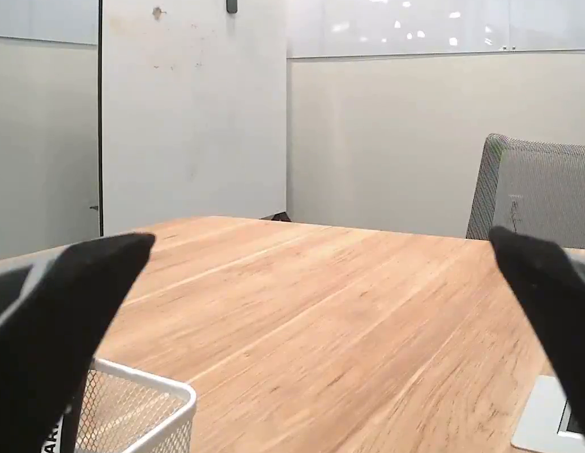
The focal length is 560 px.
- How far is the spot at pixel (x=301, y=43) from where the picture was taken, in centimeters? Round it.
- 309 cm
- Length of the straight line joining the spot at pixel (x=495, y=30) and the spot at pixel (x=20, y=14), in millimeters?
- 2112 mm
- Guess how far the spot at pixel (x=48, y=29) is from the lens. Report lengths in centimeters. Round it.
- 211 cm
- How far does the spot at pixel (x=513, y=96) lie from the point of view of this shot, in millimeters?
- 2498 mm
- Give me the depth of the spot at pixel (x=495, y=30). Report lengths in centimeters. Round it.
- 247 cm
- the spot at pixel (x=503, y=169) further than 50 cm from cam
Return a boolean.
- True
